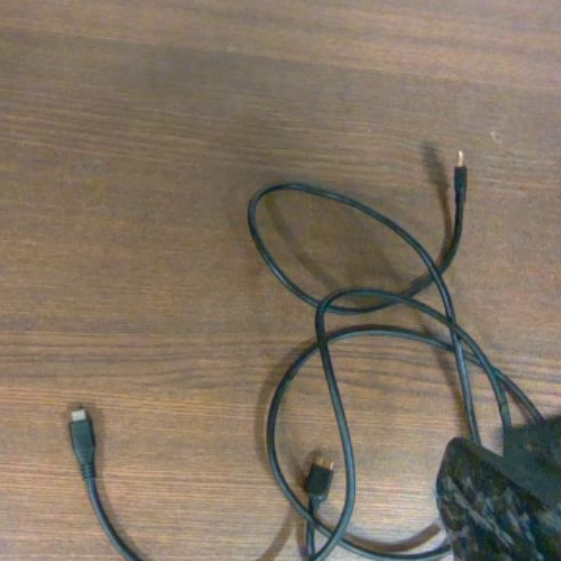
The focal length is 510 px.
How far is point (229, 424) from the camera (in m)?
0.353
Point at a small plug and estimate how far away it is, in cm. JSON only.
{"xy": [321, 468], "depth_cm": 34.9}
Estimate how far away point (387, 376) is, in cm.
37.3
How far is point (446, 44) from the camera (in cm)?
45.1
